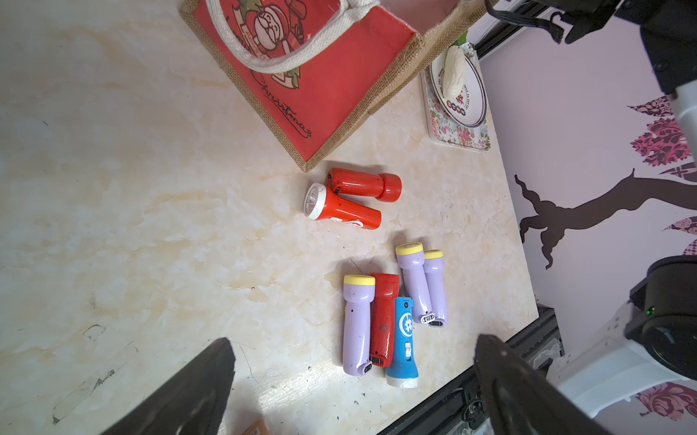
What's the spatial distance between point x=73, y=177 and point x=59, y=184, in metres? approx. 0.012 m
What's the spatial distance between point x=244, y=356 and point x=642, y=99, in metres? approx. 0.873 m
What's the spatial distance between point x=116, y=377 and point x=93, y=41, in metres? approx. 0.328 m
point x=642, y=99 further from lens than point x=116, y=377 yes
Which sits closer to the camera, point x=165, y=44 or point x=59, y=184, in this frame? point x=59, y=184
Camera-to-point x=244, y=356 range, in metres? approx. 0.306 m
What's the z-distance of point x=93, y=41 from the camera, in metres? approx. 0.276 m
